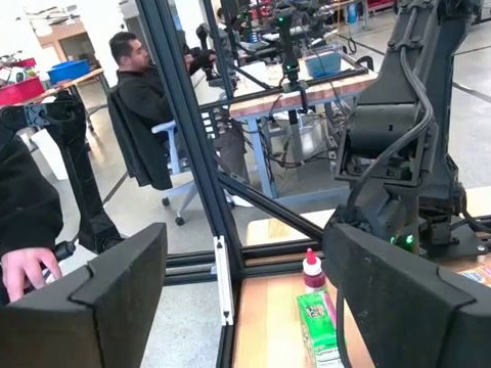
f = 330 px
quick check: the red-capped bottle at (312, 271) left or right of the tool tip right
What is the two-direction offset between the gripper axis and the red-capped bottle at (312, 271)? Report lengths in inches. 5.0 to the right and 9.8 down
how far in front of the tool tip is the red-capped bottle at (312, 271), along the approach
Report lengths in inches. 12.9
